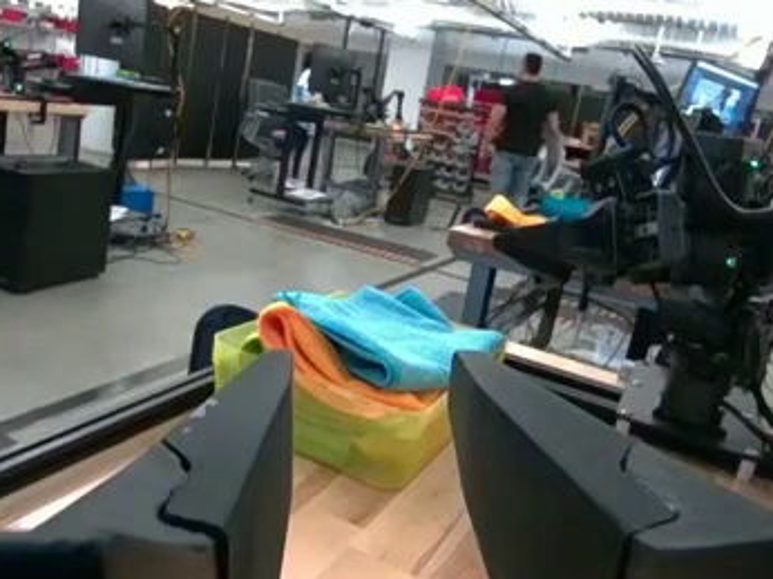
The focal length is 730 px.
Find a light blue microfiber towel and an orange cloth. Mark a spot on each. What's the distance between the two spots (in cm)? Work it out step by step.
Light blue microfiber towel: at (394, 336), depth ≈ 61.5 cm
Orange cloth: at (291, 334), depth ≈ 57.0 cm
Gap across the image ≈ 8.6 cm
Depth gap = 61.5 − 57.0 = 4.5 cm
Total distance = √(gap across the image² + depth gap²) = √(8.6² + 4.5²) = 9.7 cm
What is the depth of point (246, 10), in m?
5.599
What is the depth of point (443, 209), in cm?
583.2
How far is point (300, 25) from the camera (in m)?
5.638
